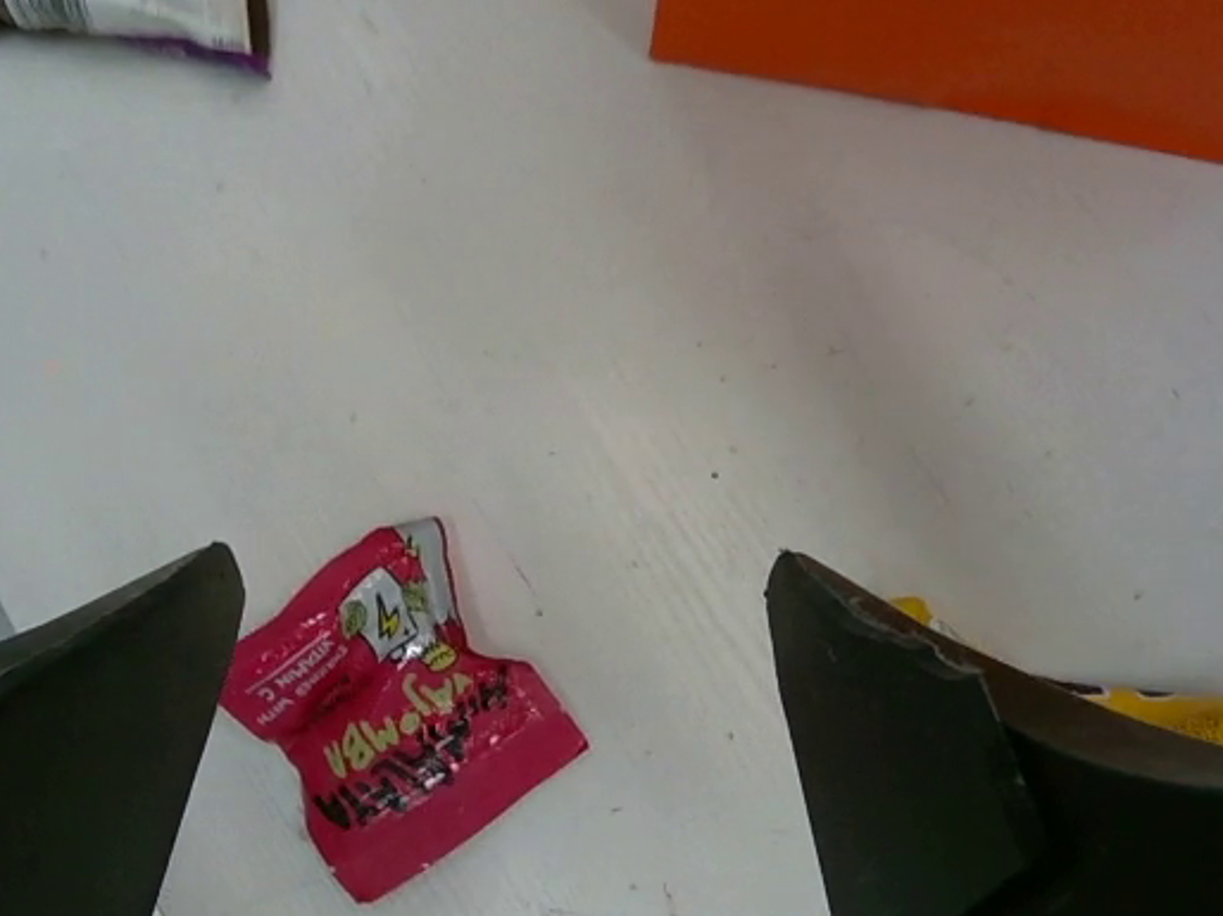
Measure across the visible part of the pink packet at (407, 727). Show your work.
Actual span ~ 9.5 cm
Opposite edges: (309, 582), (477, 831)
Apparent span = sqrt((477 - 309)**2 + (831 - 582)**2) = 300 px
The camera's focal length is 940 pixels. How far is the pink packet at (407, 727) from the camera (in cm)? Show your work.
Depth = focal length * actual span / apparent span = 940 * 9.5 / 300 = 29.8 cm
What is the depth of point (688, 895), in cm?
29.3
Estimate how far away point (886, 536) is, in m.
0.304
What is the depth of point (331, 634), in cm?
28.7
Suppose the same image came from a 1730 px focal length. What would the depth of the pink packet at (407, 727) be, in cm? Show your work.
Depth = focal length * actual span / apparent span = 1730 * 9.5 / 300 = 54.8 cm
